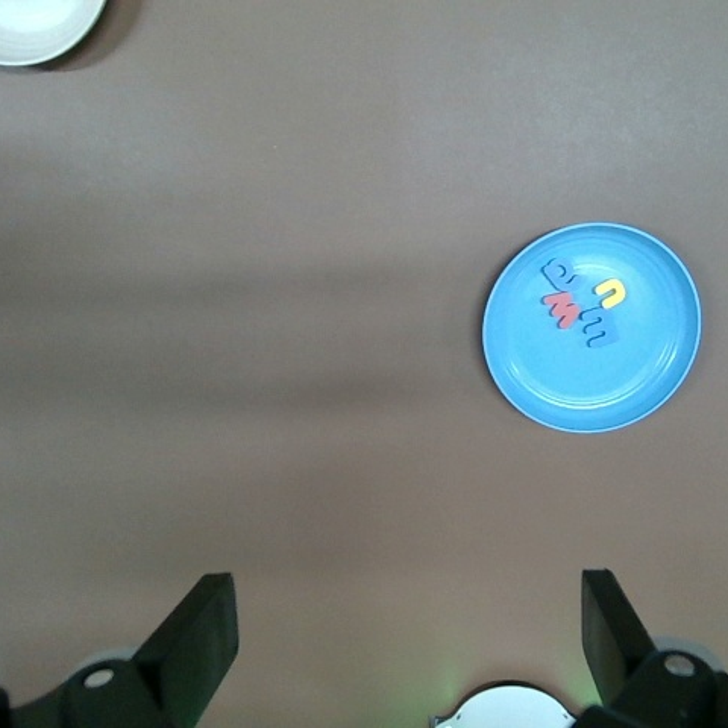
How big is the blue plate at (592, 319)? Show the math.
Physical span ≈ 19.5 cm
Edges: (484, 328), (699, 328)
Span in pixels = 699 - 484 = 215 px
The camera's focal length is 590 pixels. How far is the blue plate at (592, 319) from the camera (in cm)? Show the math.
Distance = focal length * physical span / span in pixels = 590 * 19.5 / 215 = 53.5 cm
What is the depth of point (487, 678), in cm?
68.1
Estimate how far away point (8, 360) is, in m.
0.589
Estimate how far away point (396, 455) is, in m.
0.604
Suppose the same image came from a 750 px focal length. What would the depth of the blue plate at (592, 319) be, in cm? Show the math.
Distance = focal length * physical span / span in pixels = 750 * 19.5 / 215 = 68.0 cm
